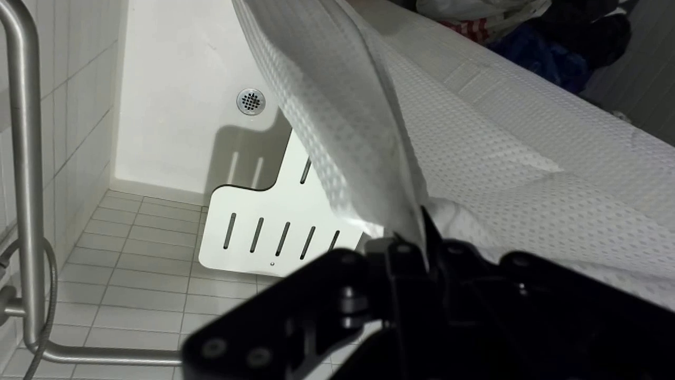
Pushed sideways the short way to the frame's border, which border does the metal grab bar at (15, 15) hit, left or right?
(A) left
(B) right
A

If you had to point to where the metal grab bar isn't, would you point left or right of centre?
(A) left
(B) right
B

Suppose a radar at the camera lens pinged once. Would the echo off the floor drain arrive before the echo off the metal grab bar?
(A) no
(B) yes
A

